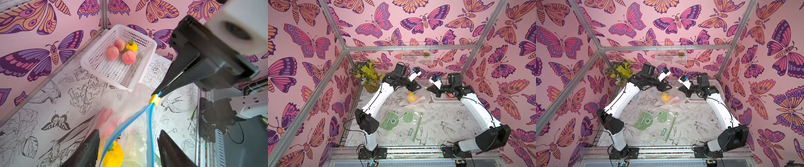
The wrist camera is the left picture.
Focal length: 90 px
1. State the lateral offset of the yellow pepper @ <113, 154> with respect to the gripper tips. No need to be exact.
0.03 metres to the left
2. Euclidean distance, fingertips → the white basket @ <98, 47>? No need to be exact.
0.44 metres
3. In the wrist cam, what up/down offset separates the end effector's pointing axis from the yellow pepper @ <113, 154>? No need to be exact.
0.12 metres down
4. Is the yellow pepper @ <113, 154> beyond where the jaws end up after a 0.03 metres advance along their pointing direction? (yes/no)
yes
